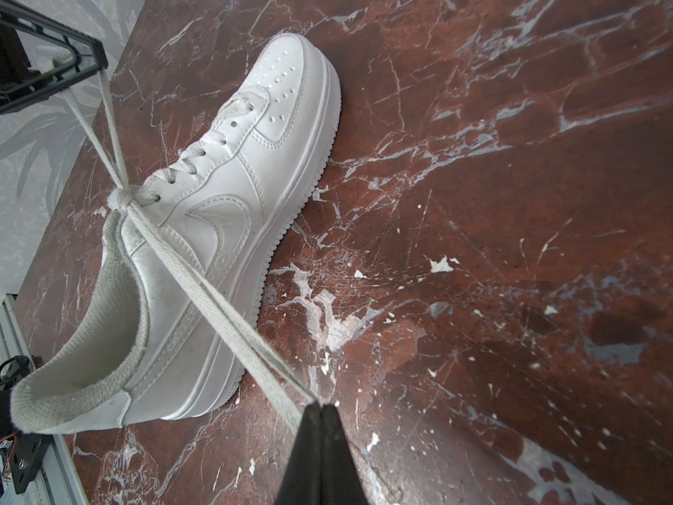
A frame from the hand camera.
Input: Which of the point at <299, 33> and the point at <587, 56> is at the greater distance from the camera?
Output: The point at <299, 33>.
Input: What's the camera's distance to the point at <239, 234>?
Output: 17.9 cm.
Input: Please compute the straight-line distance between the point at <299, 33> and the point at <527, 42>.
Output: 20.4 cm.
Input: Give me the direct distance from the point at <569, 106> to the point at <205, 381>.
Output: 25.9 cm.
Input: For this image, determine the depth of the point at <527, 42>.
Output: 17.7 cm.
Input: distance from camera to the point at <72, 63>?
Output: 17.7 cm.
Input: Say the depth of the point at <205, 381>.
Output: 18.3 cm.
Input: Give me the range from the camera to the point at <569, 106>.
Output: 15.8 cm.
